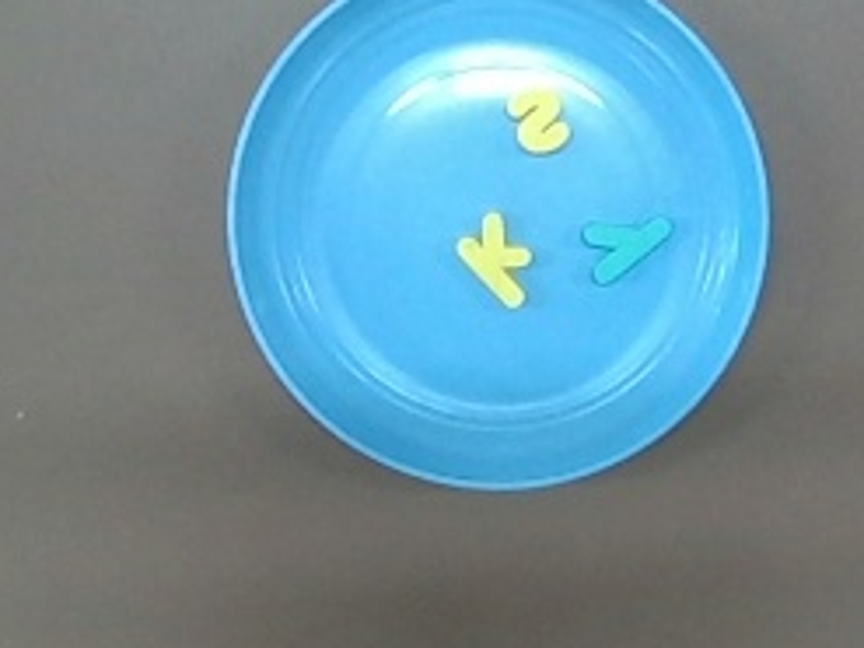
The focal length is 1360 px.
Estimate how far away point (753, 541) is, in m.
0.540
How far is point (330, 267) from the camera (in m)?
0.512
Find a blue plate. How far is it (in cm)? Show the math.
Position in the image: (498, 176)
Edges: (229, 220), (767, 220)
Size in the image = 767 − 229 = 538 px
Physical size ≈ 19.7 cm
Distance from the camera = focal length × physical size / size in the image = 1360 × 19.7 / 538 = 49.8 cm
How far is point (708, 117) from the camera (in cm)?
49.7
